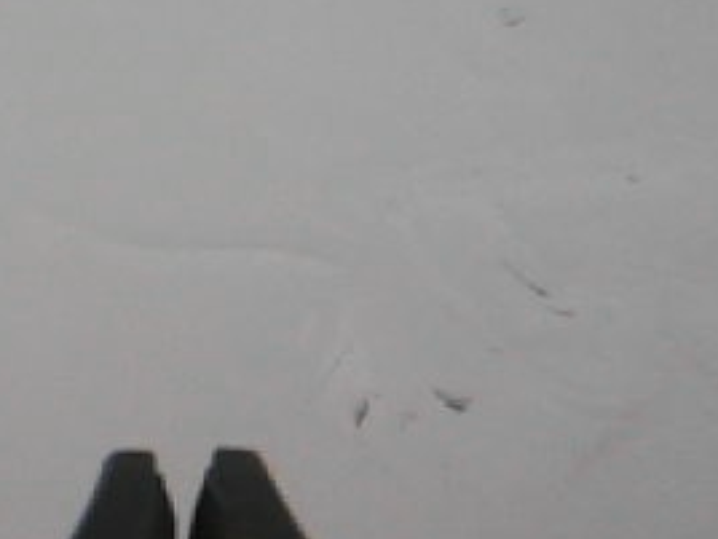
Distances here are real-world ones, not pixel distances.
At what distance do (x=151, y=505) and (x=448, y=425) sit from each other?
16.2cm

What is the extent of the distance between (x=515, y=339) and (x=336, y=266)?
3.7 cm

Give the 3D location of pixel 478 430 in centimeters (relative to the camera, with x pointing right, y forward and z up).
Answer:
(2.2, 26.0, -3.0)

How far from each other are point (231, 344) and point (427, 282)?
3.8 centimetres

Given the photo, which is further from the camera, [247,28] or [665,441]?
[665,441]

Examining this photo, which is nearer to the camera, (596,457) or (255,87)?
(255,87)

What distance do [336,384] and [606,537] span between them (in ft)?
0.197

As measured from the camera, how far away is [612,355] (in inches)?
10.20

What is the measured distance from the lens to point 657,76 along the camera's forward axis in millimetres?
247

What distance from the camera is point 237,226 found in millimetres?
245

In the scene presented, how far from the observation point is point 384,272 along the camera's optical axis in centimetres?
25.0

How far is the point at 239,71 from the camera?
9.38 inches

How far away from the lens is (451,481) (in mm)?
262

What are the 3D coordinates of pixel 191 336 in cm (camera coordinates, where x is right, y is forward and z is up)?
(-3.2, 24.9, -1.3)

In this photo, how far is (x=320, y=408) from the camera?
25.5 cm

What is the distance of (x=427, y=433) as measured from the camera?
0.259 m

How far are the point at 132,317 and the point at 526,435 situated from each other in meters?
0.078

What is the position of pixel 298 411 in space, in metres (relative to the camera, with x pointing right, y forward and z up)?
(-0.012, 0.255, -0.027)

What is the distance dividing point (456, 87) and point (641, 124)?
3.4 centimetres

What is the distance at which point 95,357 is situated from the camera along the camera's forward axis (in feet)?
0.812
